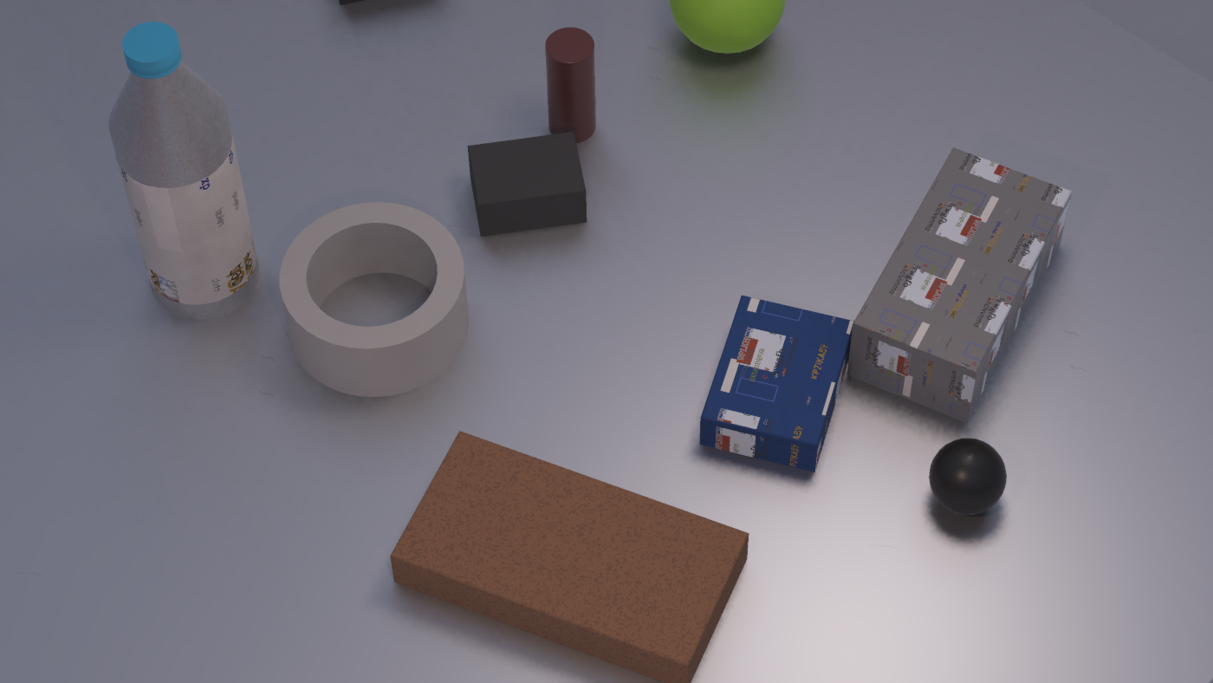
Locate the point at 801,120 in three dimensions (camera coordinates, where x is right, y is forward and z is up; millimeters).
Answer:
(123, 1556, 139)

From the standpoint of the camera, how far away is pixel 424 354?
4.651ft

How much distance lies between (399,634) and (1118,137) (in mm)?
559

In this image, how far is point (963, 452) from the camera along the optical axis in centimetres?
135.7

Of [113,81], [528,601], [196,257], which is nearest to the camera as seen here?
[528,601]

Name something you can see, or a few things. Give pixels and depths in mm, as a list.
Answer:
- bottle (182,179): 1366 mm

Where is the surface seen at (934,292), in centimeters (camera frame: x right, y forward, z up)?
(18.8, 141.0, 2.8)

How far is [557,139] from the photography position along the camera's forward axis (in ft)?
4.95

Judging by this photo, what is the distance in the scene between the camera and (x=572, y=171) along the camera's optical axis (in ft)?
4.89

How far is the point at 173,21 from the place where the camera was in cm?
161.3

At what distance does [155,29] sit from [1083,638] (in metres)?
0.60

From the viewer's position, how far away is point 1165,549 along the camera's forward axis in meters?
1.37

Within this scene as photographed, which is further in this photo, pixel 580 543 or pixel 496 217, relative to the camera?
pixel 496 217

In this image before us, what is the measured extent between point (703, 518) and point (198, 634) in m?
0.28

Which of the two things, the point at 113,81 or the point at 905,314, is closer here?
the point at 905,314

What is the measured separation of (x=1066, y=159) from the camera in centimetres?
153.5

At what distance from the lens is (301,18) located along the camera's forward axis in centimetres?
161.3

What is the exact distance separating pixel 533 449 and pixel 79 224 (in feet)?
1.08
